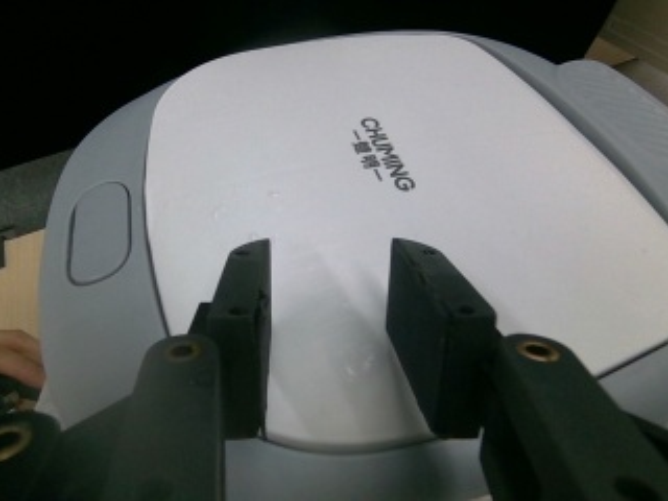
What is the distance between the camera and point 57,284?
5.02 inches

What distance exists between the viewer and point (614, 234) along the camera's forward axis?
142 millimetres

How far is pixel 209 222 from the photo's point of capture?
13.8 cm

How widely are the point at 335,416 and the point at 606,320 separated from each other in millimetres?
77

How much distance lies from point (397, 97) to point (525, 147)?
51 mm

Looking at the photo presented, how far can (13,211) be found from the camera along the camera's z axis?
1.334 metres

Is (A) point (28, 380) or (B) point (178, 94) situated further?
(A) point (28, 380)

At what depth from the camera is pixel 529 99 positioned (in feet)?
0.595

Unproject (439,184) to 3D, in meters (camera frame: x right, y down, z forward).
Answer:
(0.034, -0.022, 0.152)

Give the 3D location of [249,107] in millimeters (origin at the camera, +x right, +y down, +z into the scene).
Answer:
(-33, -56, 174)

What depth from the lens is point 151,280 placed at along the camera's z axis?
125mm

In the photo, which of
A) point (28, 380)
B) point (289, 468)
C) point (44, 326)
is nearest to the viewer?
point (289, 468)

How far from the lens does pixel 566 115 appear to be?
177mm

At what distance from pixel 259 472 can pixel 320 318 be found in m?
0.036

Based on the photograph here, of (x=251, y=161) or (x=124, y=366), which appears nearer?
(x=124, y=366)

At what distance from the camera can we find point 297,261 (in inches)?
5.15

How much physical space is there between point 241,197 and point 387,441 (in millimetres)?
85
